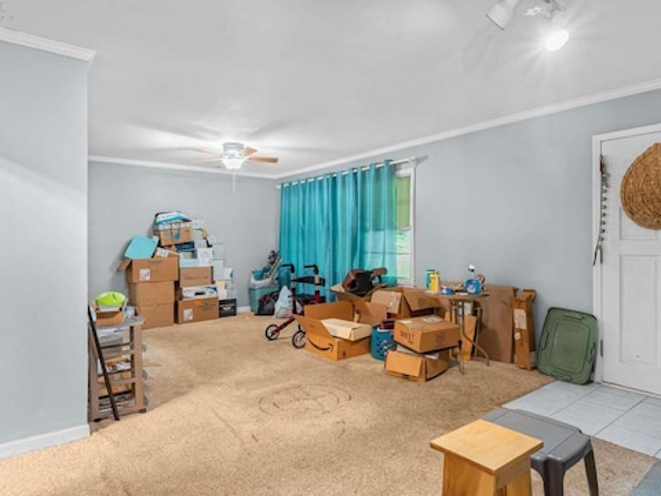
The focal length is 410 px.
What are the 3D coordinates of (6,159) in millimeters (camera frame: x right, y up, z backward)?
(-1851, 508, -2373)

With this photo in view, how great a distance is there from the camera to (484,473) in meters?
1.17

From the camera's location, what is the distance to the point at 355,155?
5.71 metres

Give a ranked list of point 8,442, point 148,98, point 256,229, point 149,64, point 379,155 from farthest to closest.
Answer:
point 256,229 → point 379,155 → point 148,98 → point 149,64 → point 8,442

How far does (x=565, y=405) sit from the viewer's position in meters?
3.01

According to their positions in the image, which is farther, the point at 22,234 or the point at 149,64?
the point at 149,64

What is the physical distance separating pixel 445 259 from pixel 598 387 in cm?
191

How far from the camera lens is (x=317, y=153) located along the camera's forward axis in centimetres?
563

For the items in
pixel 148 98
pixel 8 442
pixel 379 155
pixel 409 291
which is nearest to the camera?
pixel 8 442

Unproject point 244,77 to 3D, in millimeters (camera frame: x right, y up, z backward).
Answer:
(-640, 1270, -3063)

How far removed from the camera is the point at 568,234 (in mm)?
3624

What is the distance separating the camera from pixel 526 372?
3.70 metres

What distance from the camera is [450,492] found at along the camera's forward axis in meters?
1.26

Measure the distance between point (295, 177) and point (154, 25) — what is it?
482 cm

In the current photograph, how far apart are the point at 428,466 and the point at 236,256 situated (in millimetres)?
5481

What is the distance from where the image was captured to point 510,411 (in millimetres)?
1879

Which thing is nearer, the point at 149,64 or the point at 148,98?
the point at 149,64

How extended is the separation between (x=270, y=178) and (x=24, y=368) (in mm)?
5506

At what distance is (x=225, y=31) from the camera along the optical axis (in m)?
2.37

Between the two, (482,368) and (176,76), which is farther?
(482,368)

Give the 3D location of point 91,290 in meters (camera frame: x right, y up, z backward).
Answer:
(-3.42, -0.60, -5.92)

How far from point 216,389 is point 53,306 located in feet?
4.60

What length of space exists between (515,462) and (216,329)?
196 inches
